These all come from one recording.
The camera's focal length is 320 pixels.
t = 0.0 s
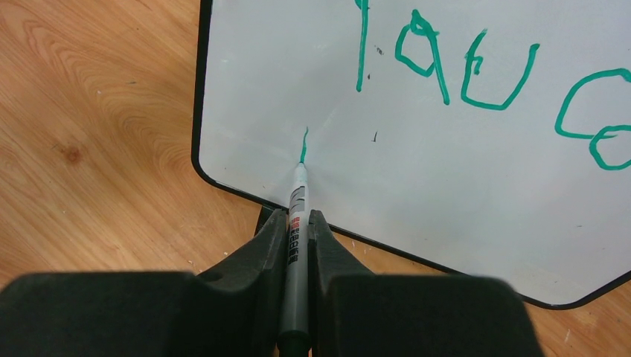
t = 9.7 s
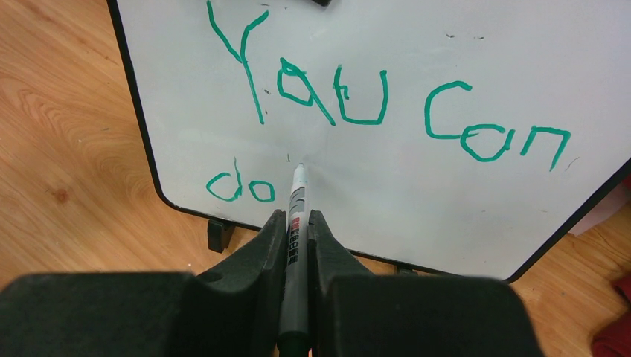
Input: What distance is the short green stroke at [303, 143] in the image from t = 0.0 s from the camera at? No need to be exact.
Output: 20 cm.
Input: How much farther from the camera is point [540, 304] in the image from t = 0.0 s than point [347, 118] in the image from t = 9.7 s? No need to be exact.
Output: 6 cm.
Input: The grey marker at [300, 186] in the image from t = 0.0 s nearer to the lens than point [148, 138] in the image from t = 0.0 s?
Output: Yes.
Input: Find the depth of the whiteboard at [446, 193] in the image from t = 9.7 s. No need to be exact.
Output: 22 cm.
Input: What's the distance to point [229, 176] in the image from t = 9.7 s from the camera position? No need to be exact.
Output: 24 cm.
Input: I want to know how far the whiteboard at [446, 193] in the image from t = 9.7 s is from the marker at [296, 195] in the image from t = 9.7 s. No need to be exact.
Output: 11 cm.
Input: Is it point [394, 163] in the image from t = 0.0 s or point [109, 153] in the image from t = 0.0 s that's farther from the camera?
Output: Point [109, 153] in the image from t = 0.0 s.
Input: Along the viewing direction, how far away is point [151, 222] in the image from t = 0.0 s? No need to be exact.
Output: 24 cm.
